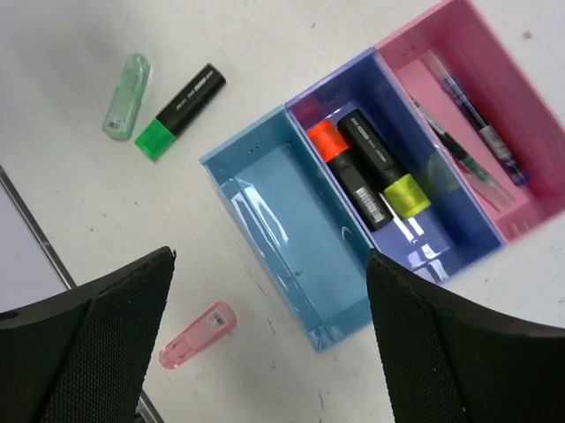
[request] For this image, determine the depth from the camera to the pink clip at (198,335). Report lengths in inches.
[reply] In this image, the depth of the pink clip at (198,335) is roughly 12.5 inches.
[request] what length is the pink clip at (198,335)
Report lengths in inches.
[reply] Measured along its longest side, the pink clip at (198,335) is about 3.4 inches.
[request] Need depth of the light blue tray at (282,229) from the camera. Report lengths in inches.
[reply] The distance from the camera to the light blue tray at (282,229) is 12.6 inches.
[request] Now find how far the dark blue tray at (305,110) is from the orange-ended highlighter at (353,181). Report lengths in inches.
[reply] The dark blue tray at (305,110) lies at a distance from the orange-ended highlighter at (353,181) of about 2.9 inches.
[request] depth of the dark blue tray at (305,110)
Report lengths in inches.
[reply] Along the camera's viewing axis, the dark blue tray at (305,110) is 10.7 inches out.
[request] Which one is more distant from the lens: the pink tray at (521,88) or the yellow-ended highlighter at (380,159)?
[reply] As for the pink tray at (521,88) and the yellow-ended highlighter at (380,159), the farther away is the yellow-ended highlighter.
